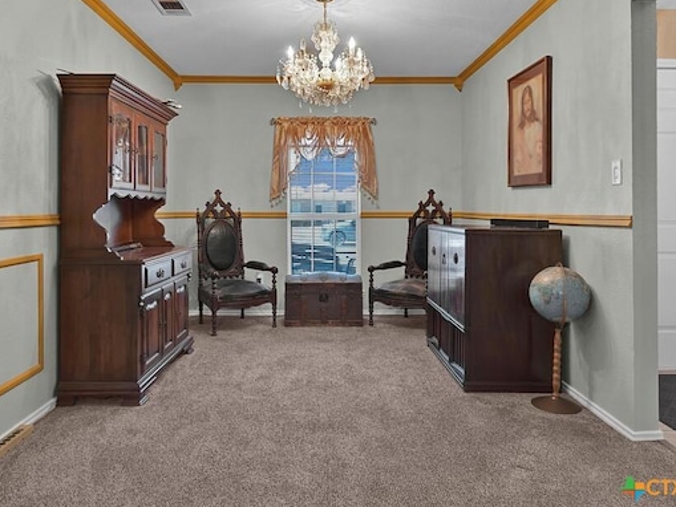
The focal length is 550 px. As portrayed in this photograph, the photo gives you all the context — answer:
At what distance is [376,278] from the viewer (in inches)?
262

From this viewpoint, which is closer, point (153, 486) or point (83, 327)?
point (153, 486)

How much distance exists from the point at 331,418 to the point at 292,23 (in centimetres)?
331

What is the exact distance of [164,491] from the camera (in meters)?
2.35

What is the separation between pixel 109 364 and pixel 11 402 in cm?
63

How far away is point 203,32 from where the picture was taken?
4875 millimetres

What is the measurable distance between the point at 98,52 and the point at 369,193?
3.48 meters

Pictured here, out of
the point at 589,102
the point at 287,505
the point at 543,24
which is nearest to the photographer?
the point at 287,505

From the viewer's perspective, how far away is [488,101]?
570 cm

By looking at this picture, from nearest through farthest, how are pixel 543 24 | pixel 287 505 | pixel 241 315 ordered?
pixel 287 505 → pixel 543 24 → pixel 241 315

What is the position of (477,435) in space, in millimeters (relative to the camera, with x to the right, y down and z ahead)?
(755, 991, 3027)

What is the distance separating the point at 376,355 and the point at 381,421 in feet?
5.19

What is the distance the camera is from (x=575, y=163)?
374 centimetres

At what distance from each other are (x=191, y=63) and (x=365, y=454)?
4.66 metres

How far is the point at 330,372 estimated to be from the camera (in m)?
4.26

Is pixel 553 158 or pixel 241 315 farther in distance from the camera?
pixel 241 315

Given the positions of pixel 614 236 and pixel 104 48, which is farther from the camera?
pixel 104 48

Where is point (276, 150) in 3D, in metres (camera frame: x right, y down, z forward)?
(-0.74, -1.24, 6.58)

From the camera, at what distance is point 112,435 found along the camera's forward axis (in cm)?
296

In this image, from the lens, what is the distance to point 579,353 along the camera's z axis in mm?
3649

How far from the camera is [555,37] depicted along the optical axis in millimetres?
4014

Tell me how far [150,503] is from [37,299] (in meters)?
1.61

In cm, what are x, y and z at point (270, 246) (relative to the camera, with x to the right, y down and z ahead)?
(-83, -9, 671)
